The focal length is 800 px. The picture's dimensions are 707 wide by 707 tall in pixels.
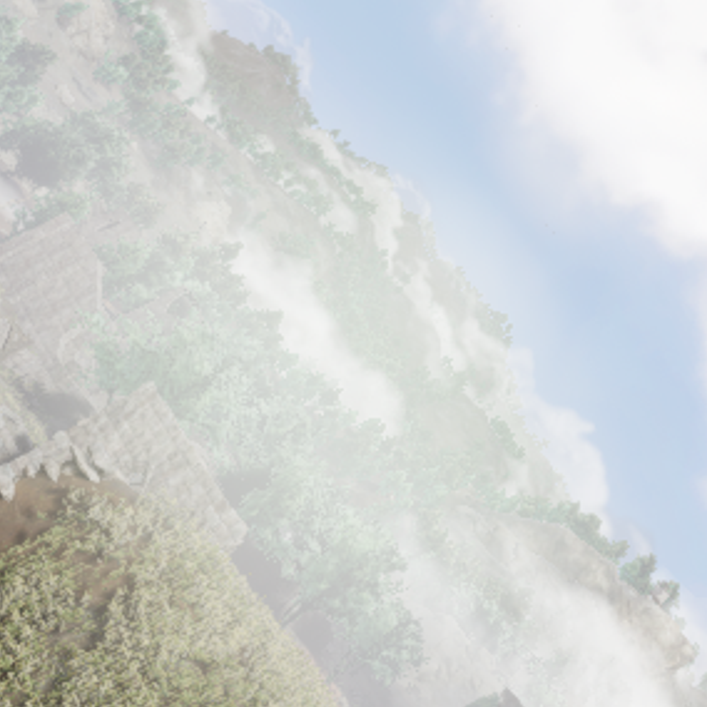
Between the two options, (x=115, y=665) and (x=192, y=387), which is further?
(x=192, y=387)

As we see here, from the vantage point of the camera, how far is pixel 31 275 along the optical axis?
61.1 m

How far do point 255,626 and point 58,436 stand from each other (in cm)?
2081

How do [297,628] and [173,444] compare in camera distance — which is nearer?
[173,444]

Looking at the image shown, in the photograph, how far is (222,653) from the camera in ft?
31.9

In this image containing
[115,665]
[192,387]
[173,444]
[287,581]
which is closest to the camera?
[115,665]

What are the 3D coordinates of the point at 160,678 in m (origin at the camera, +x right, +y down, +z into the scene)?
(-1.73, 3.08, 9.18)

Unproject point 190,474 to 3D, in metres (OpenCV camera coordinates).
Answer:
(-4.72, 3.47, 27.98)

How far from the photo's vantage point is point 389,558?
57.8 meters

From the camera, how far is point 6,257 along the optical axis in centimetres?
6292

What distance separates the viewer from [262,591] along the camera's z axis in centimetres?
6655

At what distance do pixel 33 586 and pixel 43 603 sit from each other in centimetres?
29

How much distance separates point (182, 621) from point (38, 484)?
2533 mm

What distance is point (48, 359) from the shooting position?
183 ft

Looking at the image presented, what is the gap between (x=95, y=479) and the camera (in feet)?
36.4

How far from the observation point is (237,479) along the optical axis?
192 feet

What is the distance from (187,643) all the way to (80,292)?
52476 mm

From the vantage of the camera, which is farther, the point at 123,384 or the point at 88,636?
the point at 123,384

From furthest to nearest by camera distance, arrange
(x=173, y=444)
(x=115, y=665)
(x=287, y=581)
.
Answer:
1. (x=287, y=581)
2. (x=173, y=444)
3. (x=115, y=665)

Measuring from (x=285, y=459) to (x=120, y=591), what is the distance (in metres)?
49.3

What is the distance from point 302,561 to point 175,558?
1869 inches

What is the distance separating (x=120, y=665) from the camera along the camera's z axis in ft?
30.1

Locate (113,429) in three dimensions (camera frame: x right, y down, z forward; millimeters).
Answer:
(-7427, 2095, 29320)
